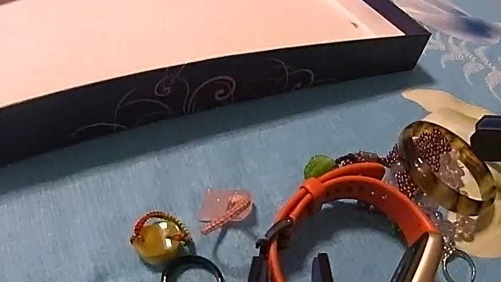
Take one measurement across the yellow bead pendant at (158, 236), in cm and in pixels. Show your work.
Physical size ≈ 1.9 cm
Opposite edges: (145, 214), (173, 260)
Apparent size = √((173 − 145)² + (260 − 214)²) = 54 px
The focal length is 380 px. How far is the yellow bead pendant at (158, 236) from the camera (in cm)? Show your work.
Distance from the camera = focal length × physical size / apparent size = 380 × 1.9 / 54 = 13.4 cm
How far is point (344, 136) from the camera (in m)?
0.20
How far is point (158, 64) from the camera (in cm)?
20.0
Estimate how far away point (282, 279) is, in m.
0.13
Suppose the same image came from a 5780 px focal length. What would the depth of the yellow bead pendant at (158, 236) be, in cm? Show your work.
Distance from the camera = focal length × physical size / apparent size = 5780 × 1.9 / 54 = 203.4 cm
